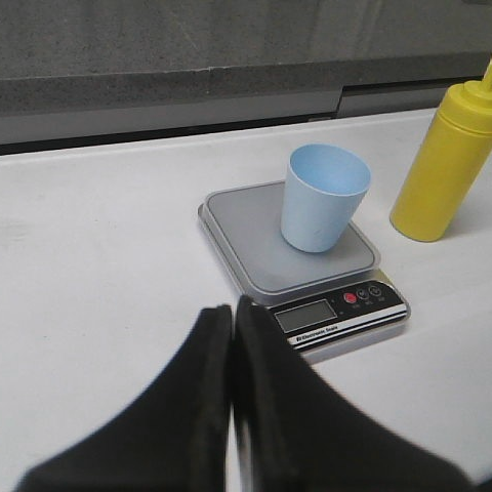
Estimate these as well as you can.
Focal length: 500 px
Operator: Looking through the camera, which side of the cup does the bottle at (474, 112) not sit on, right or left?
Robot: left
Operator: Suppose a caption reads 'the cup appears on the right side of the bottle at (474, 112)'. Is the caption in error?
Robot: yes
